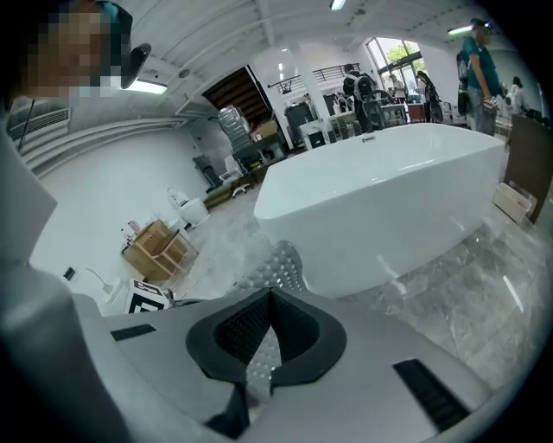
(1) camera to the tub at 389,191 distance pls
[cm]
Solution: Roughly 26.7 centimeters.
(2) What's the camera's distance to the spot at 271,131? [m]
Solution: Roughly 2.544 meters.
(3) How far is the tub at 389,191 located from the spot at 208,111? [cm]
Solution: Roughly 519.3 centimeters.
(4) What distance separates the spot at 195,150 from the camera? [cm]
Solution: Roughly 362.6 centimeters.
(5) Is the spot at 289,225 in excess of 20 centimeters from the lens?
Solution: Yes.
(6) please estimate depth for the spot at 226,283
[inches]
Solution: Roughly 39.4 inches.
